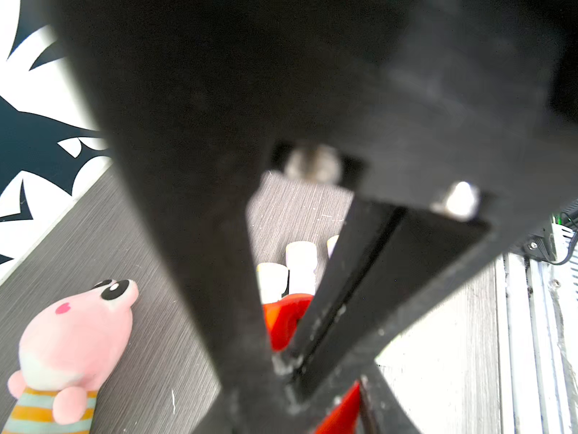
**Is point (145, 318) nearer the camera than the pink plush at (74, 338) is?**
no

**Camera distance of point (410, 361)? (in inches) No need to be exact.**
approximately 12 in

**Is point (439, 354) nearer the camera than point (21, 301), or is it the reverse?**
point (439, 354)

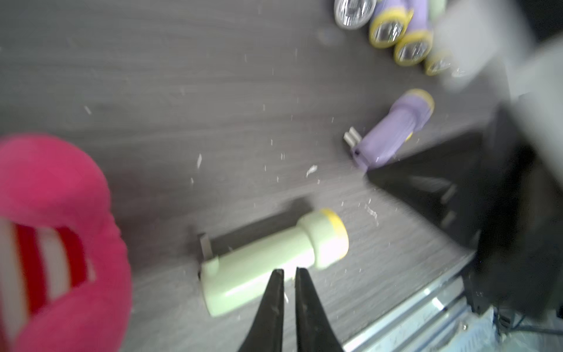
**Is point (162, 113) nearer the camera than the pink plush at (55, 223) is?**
no

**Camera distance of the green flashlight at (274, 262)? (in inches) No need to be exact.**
approximately 6 in

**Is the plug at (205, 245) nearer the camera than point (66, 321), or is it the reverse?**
point (66, 321)

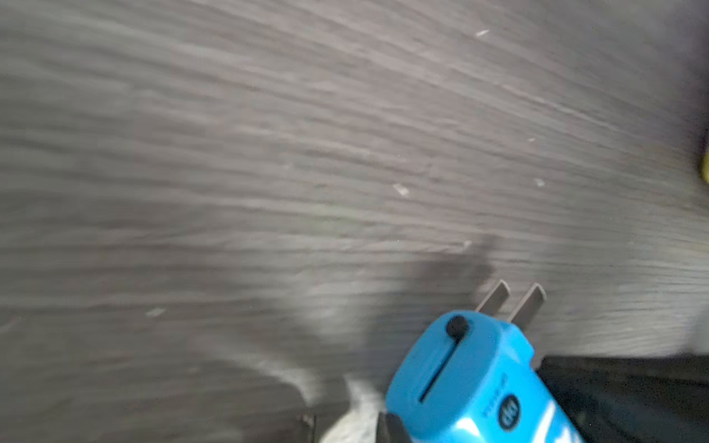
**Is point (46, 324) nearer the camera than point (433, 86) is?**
yes

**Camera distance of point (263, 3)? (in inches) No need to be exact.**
approximately 3 in

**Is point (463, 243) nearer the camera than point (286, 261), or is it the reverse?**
point (286, 261)

